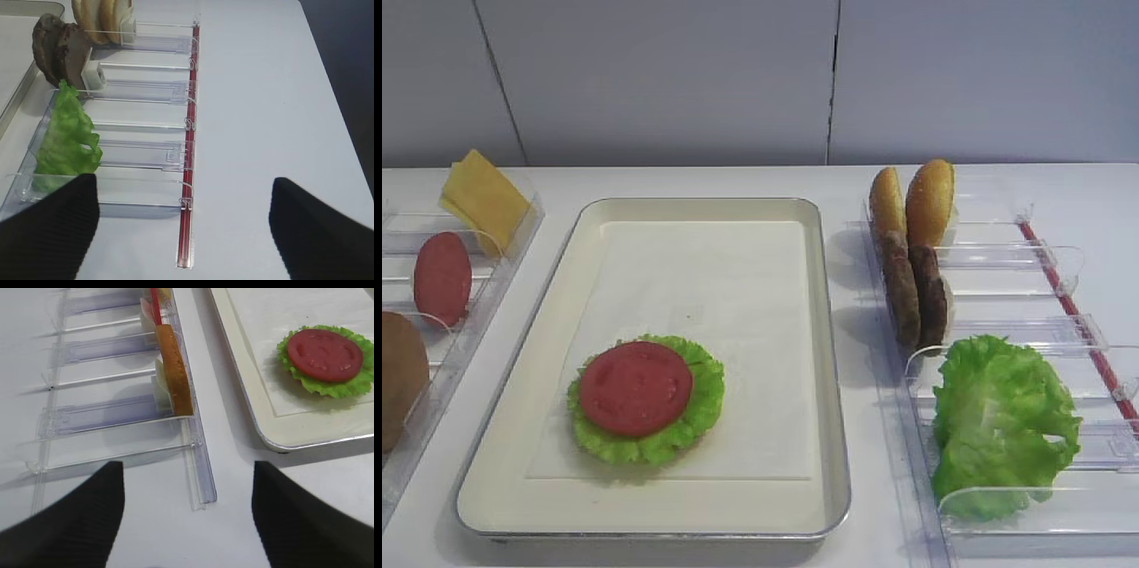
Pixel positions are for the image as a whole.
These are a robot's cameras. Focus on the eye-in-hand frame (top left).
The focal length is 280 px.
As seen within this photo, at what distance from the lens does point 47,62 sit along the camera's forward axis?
32.1cm

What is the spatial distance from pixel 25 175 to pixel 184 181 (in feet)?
0.575

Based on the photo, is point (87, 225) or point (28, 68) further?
point (28, 68)

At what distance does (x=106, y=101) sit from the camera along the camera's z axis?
39.0cm

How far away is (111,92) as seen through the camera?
0.401 m

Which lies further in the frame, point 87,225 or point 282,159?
point 282,159

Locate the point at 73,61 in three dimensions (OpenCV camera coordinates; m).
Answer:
(-0.139, -0.084, 0.346)

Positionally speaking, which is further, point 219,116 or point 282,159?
point 219,116

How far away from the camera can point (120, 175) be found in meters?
0.322

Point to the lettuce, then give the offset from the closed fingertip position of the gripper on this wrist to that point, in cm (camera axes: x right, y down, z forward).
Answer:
(67, 140), offset (-11.5, -1.6, 15.2)

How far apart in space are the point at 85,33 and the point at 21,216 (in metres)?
0.376

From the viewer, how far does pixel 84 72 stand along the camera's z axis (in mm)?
360

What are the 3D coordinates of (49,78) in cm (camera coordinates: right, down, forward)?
(-16.2, -6.1, 33.4)

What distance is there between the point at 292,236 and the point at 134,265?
8.08 inches

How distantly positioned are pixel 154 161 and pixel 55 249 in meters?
0.248

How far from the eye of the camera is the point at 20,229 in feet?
0.242

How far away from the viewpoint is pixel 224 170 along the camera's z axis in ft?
1.079

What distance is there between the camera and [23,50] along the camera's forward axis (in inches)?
17.54
